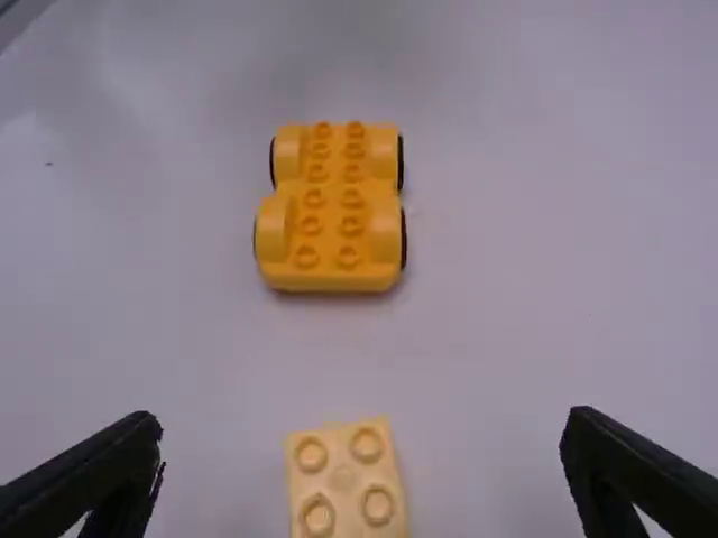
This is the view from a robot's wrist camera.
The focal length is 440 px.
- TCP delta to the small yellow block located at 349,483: 0.4 cm to the left, 3.5 cm down, 1.6 cm forward.
